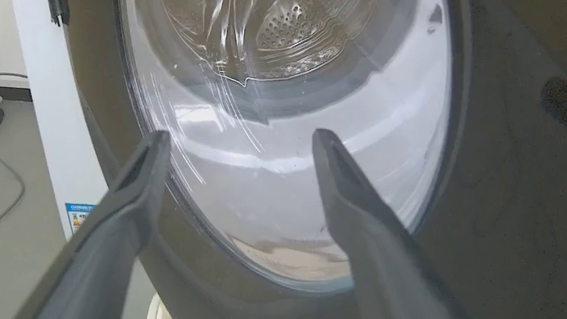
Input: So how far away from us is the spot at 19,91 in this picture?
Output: 0.948m
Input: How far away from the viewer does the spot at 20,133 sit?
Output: 0.866m
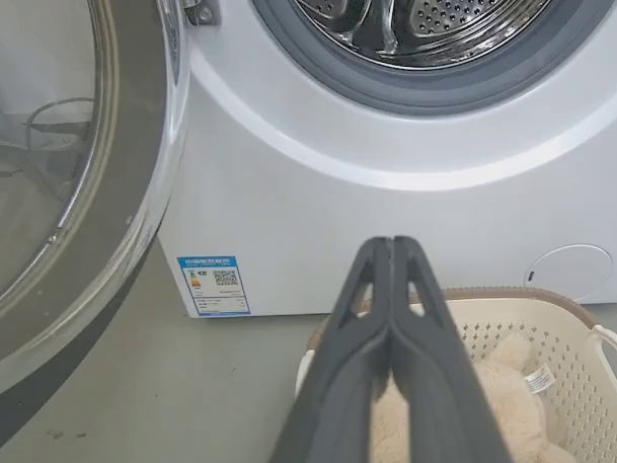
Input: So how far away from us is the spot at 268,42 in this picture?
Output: 0.458m
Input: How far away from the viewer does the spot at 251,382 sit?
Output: 0.646m
